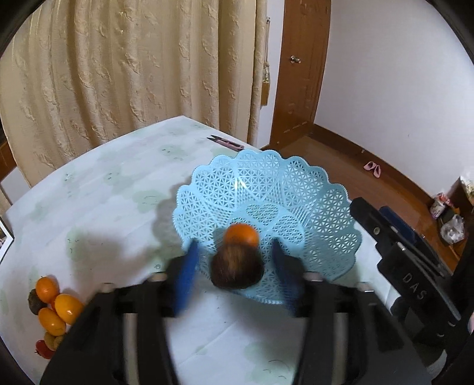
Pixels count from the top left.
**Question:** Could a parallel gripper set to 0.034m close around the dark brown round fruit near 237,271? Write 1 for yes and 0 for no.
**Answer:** 0

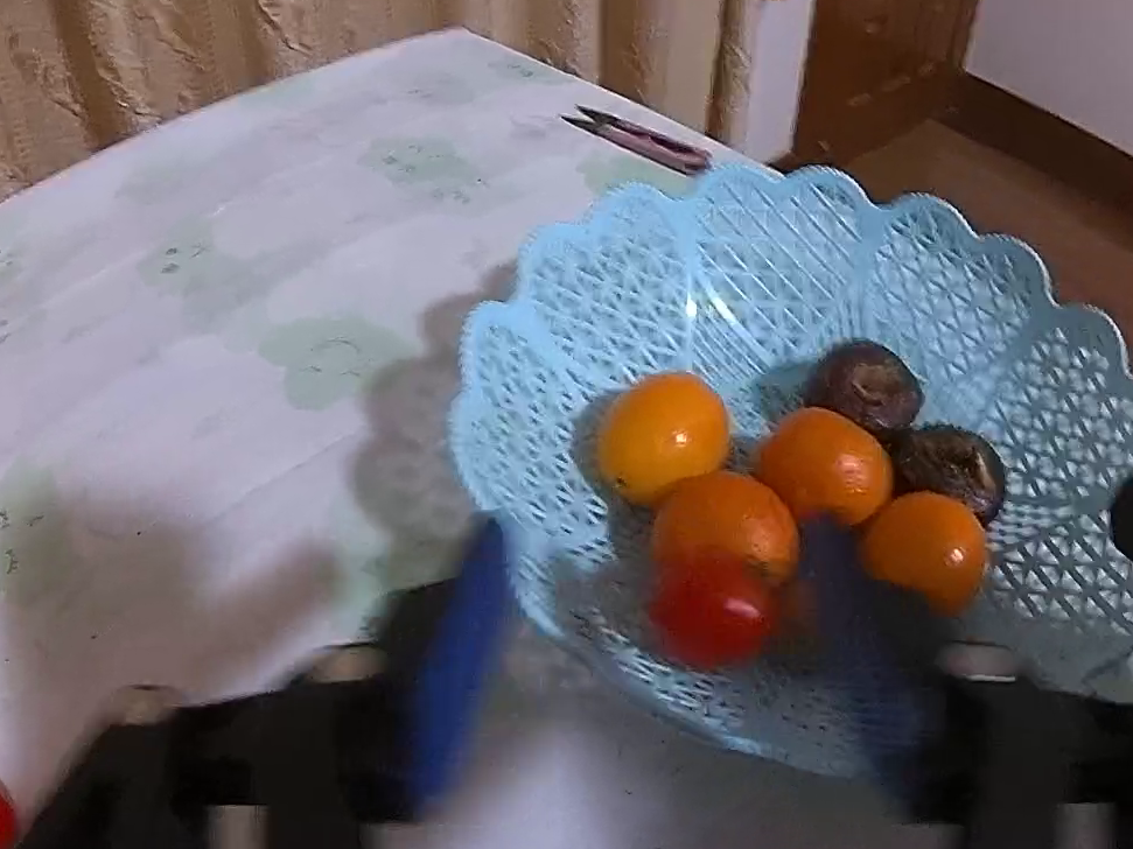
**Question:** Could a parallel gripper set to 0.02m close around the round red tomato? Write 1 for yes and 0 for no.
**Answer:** 0

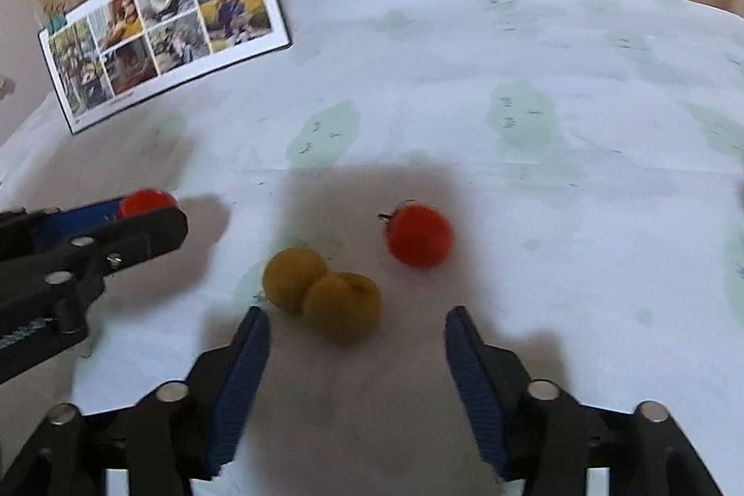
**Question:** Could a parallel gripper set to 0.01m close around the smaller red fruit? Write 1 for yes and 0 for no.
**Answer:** 0

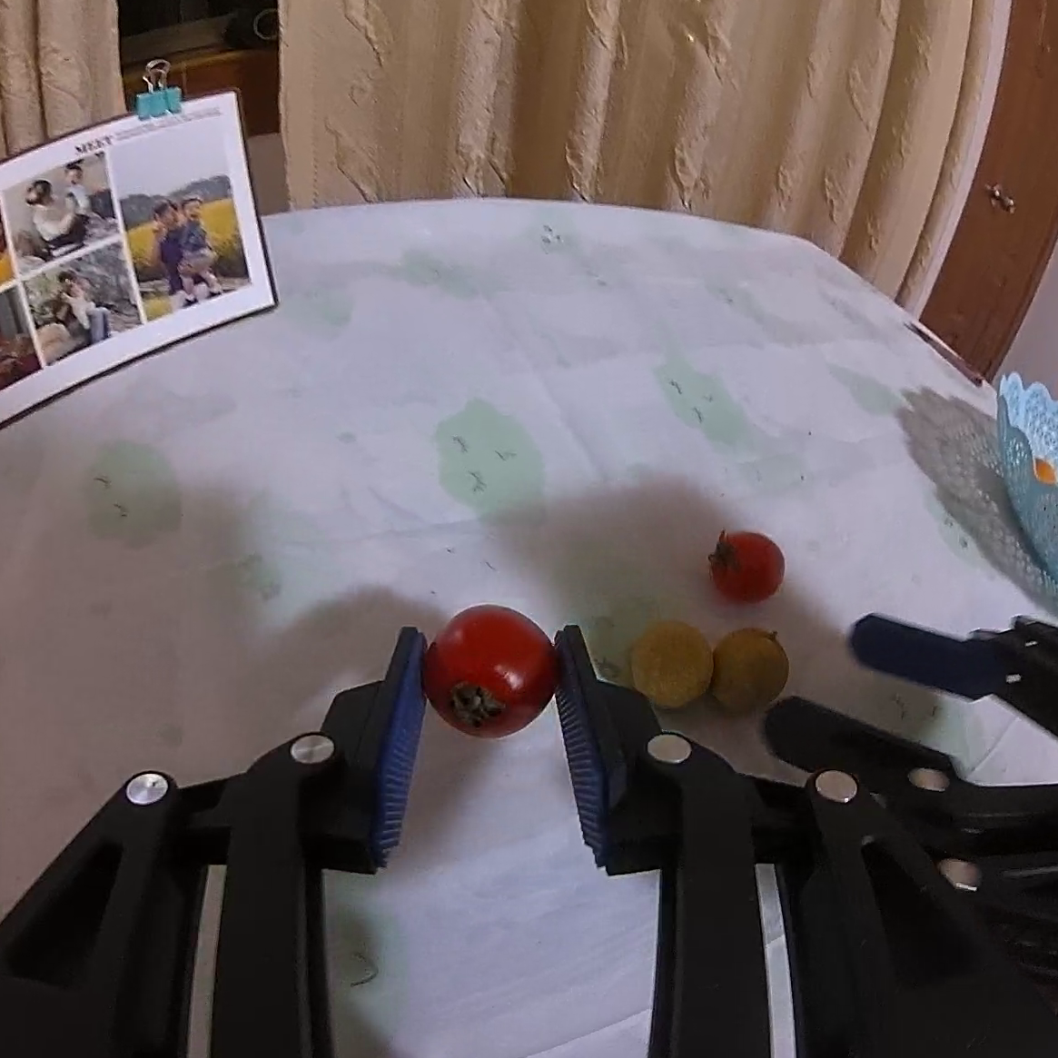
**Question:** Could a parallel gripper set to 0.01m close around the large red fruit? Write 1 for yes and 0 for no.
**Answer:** 0

